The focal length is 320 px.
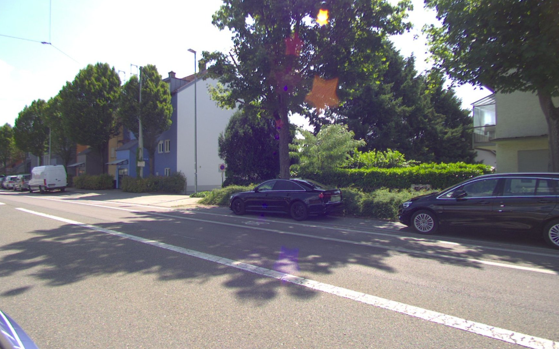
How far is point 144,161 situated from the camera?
27.9 m

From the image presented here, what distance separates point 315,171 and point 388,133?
1264 cm

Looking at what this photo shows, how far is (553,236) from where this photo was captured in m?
7.12

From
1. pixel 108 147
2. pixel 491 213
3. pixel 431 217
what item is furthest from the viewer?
pixel 108 147

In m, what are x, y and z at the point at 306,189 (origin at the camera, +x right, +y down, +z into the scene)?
(0.91, 0.48, 11.03)

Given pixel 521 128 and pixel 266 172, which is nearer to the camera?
pixel 521 128

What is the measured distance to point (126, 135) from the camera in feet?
120

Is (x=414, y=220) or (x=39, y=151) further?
(x=39, y=151)

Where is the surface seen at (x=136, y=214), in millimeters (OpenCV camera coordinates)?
(-5686, 1551, 12726)

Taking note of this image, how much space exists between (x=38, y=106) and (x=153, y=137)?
3344 cm

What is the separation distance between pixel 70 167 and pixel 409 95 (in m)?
39.6

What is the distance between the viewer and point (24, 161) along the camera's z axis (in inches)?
2092

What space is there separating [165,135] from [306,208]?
24.2 meters

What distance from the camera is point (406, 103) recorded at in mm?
36017

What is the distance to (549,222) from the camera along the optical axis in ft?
23.6

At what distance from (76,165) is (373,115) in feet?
139

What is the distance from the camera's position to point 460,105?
146ft

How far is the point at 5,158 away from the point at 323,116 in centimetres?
6122

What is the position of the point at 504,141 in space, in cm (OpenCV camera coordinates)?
(1101, -157, 1625)

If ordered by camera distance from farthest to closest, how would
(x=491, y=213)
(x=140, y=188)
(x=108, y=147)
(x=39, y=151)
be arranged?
(x=39, y=151) → (x=108, y=147) → (x=140, y=188) → (x=491, y=213)

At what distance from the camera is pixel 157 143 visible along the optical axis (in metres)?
32.3

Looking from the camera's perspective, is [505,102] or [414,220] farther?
[505,102]

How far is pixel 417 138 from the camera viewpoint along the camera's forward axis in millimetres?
39087
